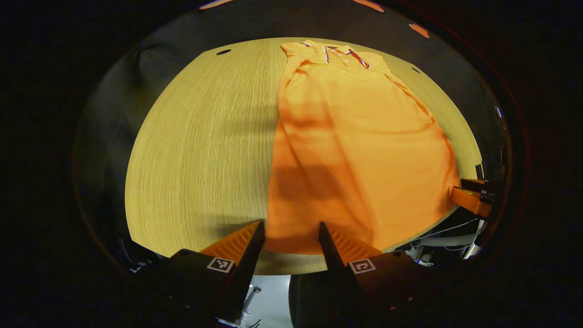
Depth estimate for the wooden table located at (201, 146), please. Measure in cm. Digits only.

15.7

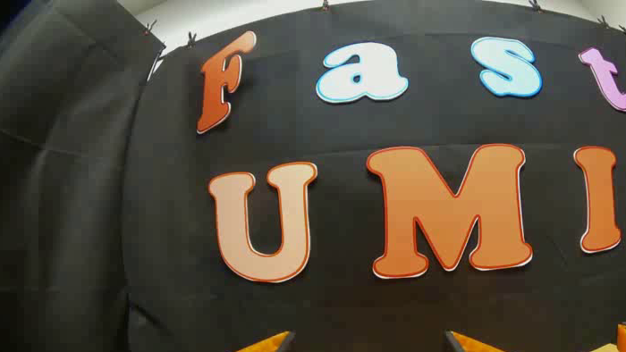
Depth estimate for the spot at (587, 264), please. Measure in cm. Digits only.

38.2

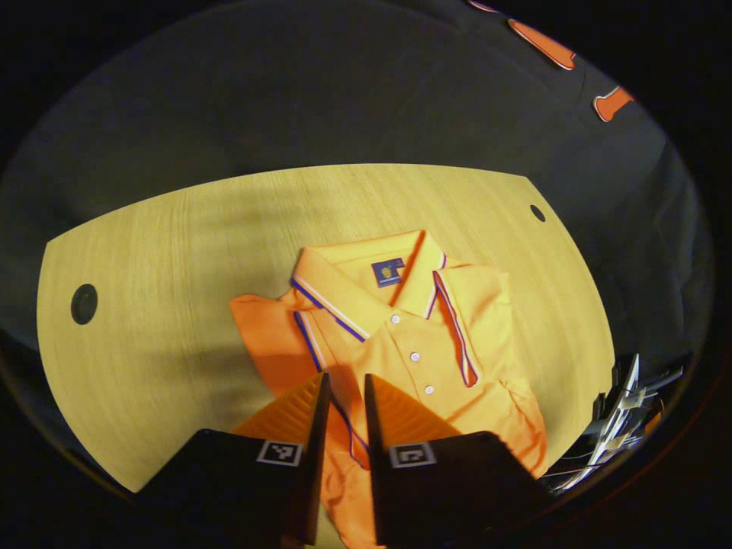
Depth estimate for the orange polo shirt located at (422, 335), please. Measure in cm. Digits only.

24.2

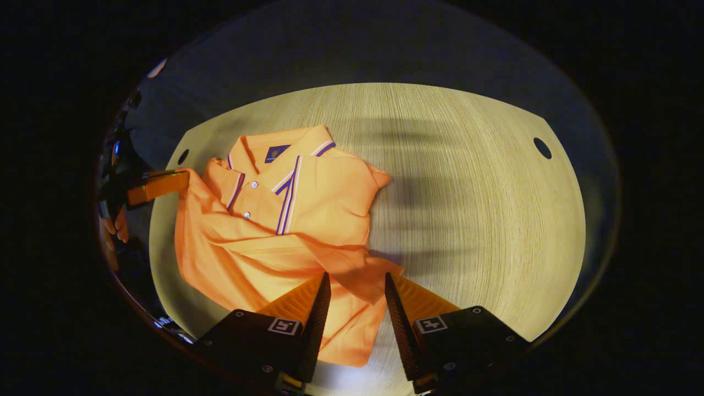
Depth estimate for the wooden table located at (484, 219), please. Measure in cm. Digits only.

15.5

